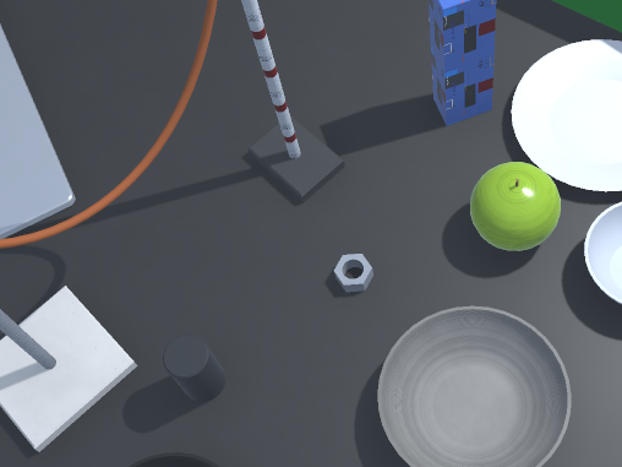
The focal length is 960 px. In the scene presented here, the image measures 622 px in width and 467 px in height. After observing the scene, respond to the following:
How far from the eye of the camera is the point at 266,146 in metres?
1.002

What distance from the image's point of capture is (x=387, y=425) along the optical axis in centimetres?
82.4

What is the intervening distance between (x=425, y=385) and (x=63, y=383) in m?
0.340

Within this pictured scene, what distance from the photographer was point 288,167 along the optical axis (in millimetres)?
986

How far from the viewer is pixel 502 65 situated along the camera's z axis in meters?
1.024

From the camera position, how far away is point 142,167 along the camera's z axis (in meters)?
0.826

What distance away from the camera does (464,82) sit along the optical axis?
943 millimetres

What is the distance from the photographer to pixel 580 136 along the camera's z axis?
3.169 feet

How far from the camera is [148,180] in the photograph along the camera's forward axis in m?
1.021

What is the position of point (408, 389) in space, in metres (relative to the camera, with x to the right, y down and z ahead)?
(0.087, 0.140, 0.861)

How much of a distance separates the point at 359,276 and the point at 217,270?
5.60 inches

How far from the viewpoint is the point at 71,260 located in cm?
99.0

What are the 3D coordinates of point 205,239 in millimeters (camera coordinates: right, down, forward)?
(-107, 6, 978)

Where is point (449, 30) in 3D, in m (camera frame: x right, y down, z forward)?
(0.125, -0.182, 0.867)

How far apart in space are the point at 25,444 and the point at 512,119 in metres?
0.568
